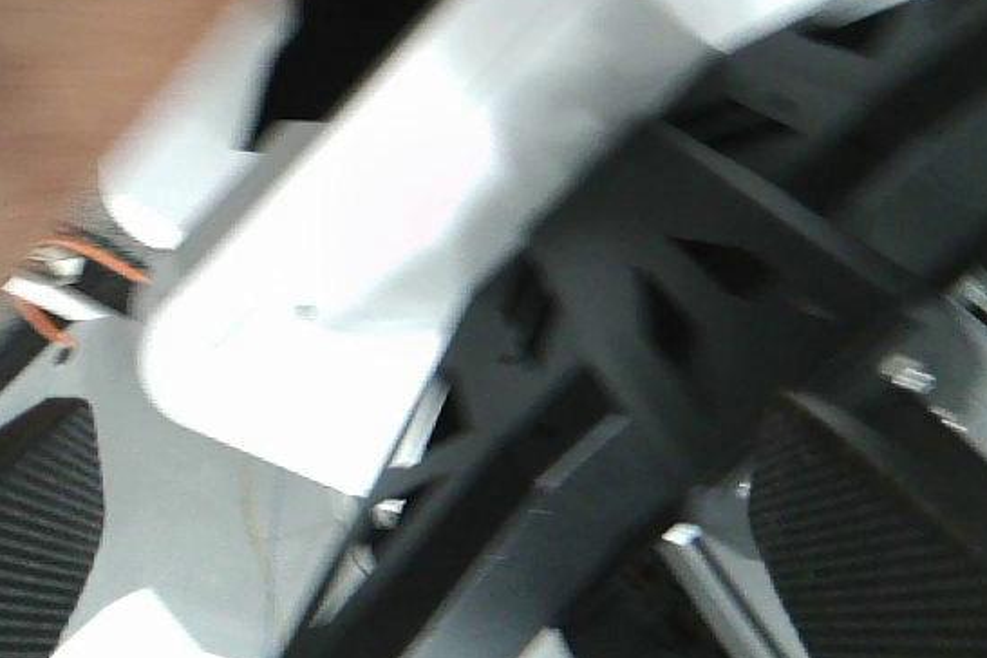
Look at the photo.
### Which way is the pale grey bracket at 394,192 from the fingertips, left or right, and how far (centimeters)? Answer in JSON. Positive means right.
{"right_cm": -1.2}

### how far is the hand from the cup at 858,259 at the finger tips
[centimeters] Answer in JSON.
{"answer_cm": null}

